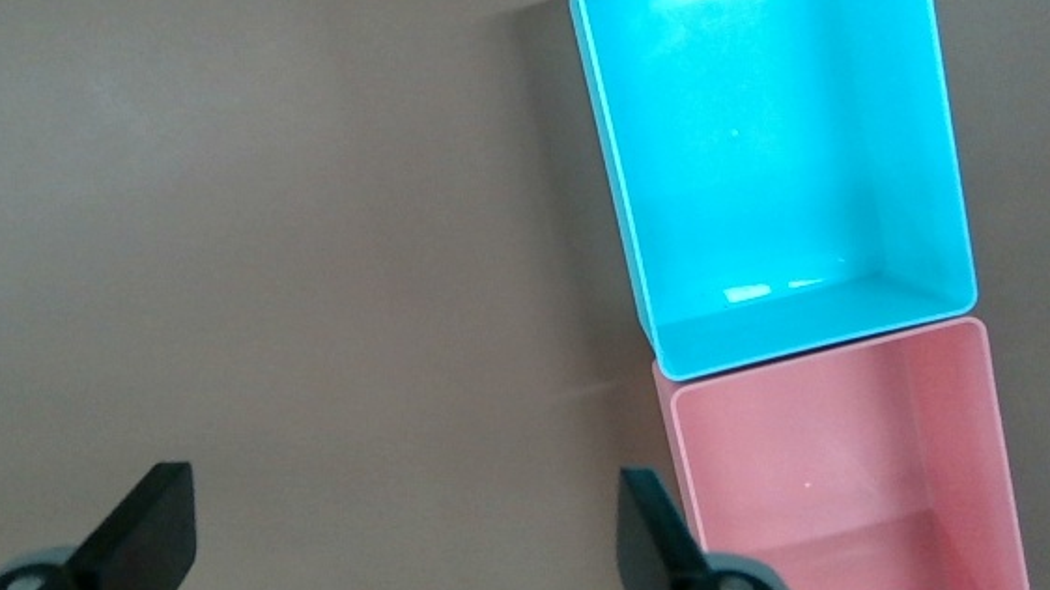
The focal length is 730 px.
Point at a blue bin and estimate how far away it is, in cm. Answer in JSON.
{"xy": [761, 55], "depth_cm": 60.4}
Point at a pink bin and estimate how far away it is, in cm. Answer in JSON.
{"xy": [849, 465], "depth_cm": 65.2}
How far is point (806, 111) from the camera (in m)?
0.610
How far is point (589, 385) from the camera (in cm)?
64.6
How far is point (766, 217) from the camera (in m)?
0.623
